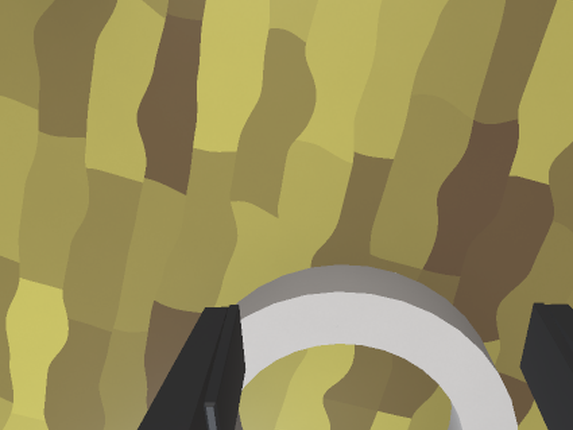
<question>How far is the point at (61,70) from me, looking through this camera, in centimeters? Tell me briefly.</question>
<answer>Its depth is about 17.4 centimeters.</answer>
<question>Does the point at (453,316) appear closer to the camera than the point at (134,418) in this picture?</question>
<answer>yep</answer>
<question>Find the real distance, not the image one, between the point at (213,260) and the point at (134,418). Answer in centimeters. Tell me briefly.</question>
<answer>I get 6.9 centimeters.</answer>
<question>What distance is the point at (356,255) from the camera at, in centimeters? Tell me briefly.</question>
<answer>About 17.7 centimeters from the camera.</answer>
<question>distance from the point at (356,255) to the point at (213,147), in centimeters? Tell me briefly.</question>
<answer>~5.7 centimeters</answer>
<question>What's the depth to the point at (213,147), in centimeters? Tell me briefly.</question>
<answer>Depth: 17.4 centimeters.</answer>
<question>distance from camera to the point at (409,147), in centimeters? Tell me briefly.</question>
<answer>Around 16.6 centimeters.</answer>
